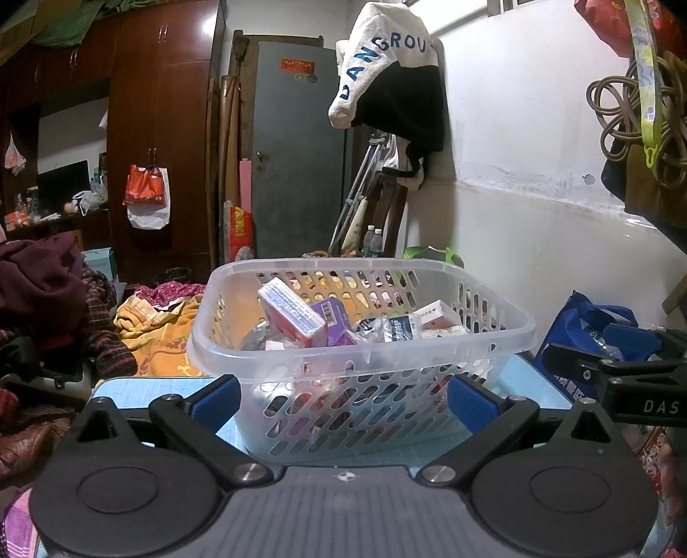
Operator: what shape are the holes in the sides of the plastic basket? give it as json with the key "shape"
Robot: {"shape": "slanted, elongated slots with rounded ends"}
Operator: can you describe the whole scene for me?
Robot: a clear plastic basket full of small boxes and packets sits on a light blue surface in a cluttered room, with a black gripper in front of it. clothes and fabric are piled on the left, and more bags and a coil of rope are on the right. behind it all are a tall dark wooden cabinet, a grey door and a white wall.
Operator: So how far away from us is the spot at (400, 413) in this picture? Report lengths in cm. A rough figure will do.
Robot: Close to 25 centimetres.
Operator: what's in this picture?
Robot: a black gripper with blue pads in front of a see-through plastic basket of small packages, in a messy room.
Operator: Who's farther from the camera here, the light blue mat at (146, 386) or the grey door at (296, 150)?
Robot: The grey door, I'd say.
